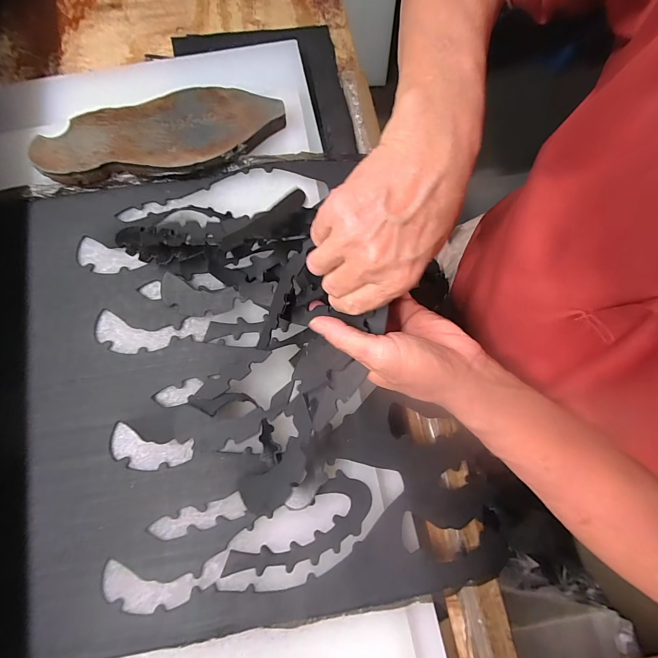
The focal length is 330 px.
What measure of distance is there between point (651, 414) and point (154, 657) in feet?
1.455

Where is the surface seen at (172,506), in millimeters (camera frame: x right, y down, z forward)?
(-154, 175, 329)

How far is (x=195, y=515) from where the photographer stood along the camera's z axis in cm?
32.9

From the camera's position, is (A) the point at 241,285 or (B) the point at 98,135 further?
(B) the point at 98,135

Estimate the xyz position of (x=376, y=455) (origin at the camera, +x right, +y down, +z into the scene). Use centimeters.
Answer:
(4.9, 13.0, 34.4)

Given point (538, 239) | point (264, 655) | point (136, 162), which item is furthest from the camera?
point (136, 162)

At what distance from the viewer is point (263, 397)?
1.144ft

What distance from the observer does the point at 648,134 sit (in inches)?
7.15

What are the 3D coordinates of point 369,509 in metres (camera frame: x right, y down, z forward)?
(0.040, 0.179, 0.332)

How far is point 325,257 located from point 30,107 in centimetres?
53.8

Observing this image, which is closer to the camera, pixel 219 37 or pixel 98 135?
pixel 98 135

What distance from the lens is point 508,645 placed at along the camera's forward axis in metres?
0.331

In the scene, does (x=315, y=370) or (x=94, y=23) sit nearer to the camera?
(x=315, y=370)

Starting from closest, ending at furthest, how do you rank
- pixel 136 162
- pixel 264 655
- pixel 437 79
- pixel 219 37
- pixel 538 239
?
pixel 437 79, pixel 538 239, pixel 264 655, pixel 136 162, pixel 219 37

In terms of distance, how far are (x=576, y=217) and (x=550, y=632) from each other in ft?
3.677

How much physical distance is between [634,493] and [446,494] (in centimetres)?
15.7

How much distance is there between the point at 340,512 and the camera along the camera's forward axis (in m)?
0.331

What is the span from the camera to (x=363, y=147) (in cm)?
44.7

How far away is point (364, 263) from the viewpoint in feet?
0.702

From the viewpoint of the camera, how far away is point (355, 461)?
13.43 inches

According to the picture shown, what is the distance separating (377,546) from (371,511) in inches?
1.21

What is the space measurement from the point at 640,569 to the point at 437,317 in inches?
8.94

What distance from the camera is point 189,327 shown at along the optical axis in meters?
0.368
